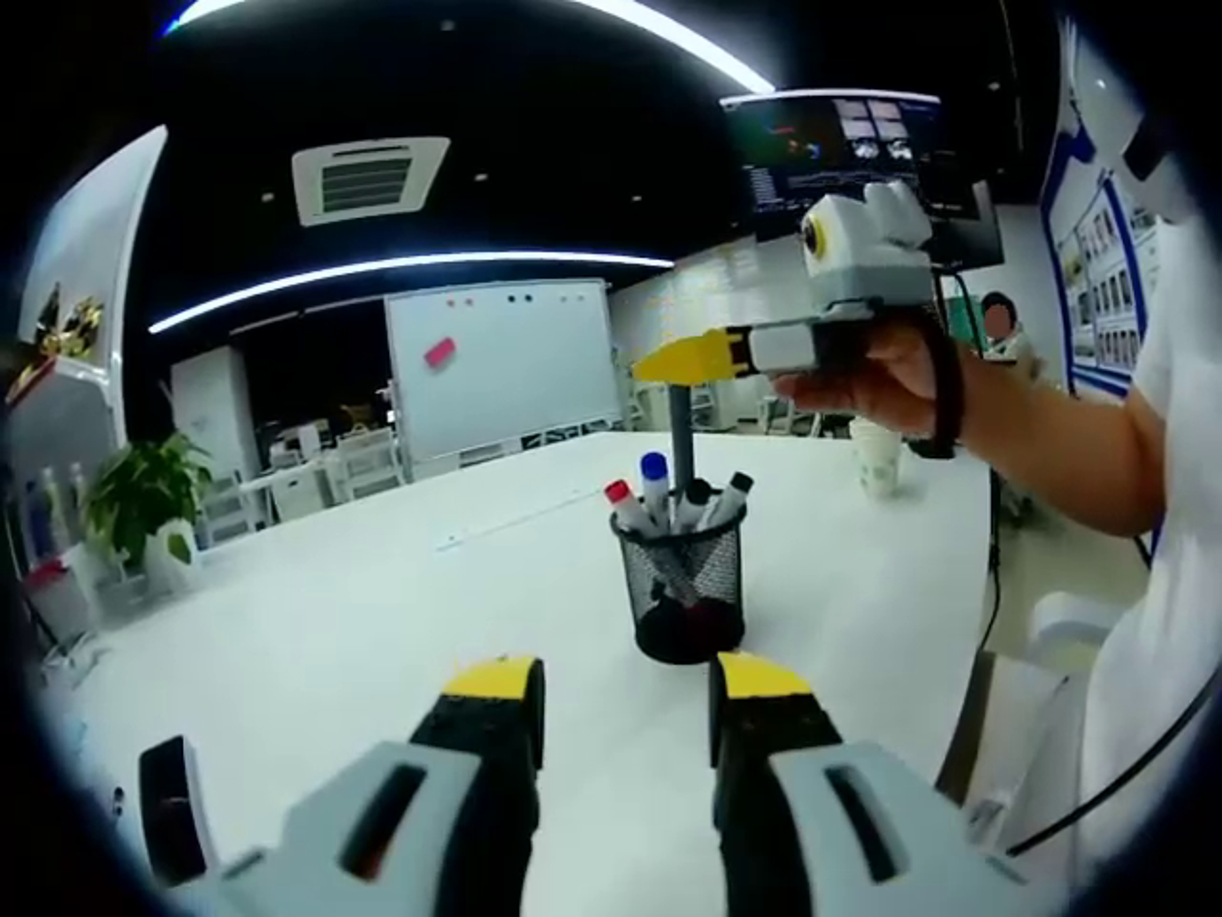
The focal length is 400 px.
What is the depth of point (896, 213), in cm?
15.0
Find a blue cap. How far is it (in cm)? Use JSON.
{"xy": [652, 463], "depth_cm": 20.4}
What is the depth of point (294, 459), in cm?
390.1
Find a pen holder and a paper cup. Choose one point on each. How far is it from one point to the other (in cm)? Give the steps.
Pen holder: pixel (684, 577), depth ≈ 22.7 cm
Paper cup: pixel (875, 444), depth ≈ 41.7 cm
Offset across the image ≈ 28.1 cm
Depth offset = 41.7 − 22.7 = 19.0 cm
Total distance = √(offset across the image² + depth offset²) = √(28.1² + 19.0²) = 33.9 cm
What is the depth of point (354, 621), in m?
0.330
